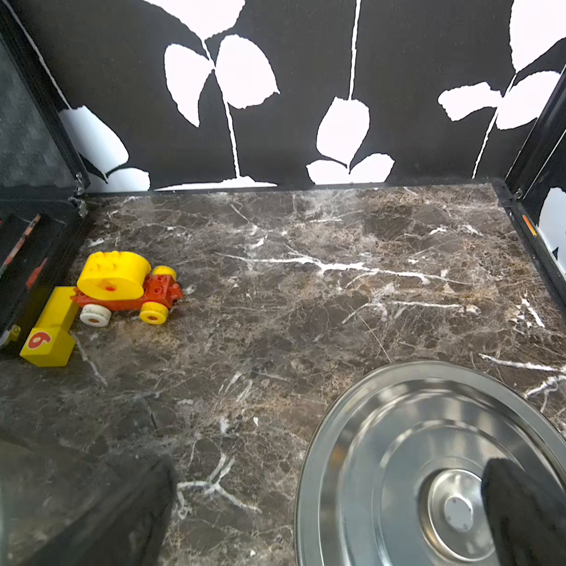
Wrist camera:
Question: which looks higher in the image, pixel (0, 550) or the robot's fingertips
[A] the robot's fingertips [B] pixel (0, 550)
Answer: [A]

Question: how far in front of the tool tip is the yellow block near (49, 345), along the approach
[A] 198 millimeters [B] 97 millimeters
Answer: [A]

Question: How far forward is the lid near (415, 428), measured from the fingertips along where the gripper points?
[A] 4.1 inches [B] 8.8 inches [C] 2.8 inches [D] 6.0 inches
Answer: [D]

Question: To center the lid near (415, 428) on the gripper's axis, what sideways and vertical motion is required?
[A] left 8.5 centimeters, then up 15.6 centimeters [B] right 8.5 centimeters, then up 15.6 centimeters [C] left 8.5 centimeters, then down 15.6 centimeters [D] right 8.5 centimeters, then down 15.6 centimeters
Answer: [D]

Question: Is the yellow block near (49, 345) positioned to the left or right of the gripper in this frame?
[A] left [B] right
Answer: [A]

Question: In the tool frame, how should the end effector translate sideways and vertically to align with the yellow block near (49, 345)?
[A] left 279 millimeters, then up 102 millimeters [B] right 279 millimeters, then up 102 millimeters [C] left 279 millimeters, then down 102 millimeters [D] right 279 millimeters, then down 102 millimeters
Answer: [C]

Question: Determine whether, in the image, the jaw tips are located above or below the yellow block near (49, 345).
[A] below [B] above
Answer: [A]

